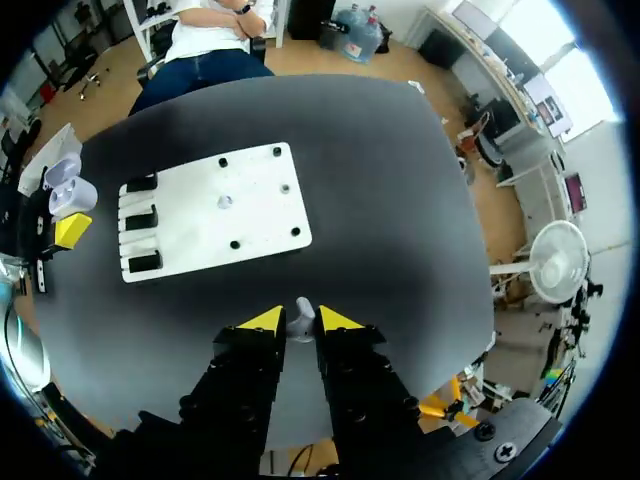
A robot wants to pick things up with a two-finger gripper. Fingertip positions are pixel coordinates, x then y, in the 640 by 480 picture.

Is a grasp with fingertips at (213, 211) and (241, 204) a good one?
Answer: Yes

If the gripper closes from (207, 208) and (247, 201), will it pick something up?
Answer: Yes

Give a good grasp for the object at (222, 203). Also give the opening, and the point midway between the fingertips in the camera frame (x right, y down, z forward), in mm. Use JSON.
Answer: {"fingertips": [[214, 208], [240, 204]], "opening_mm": 35, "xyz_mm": [-106, -35, 263]}

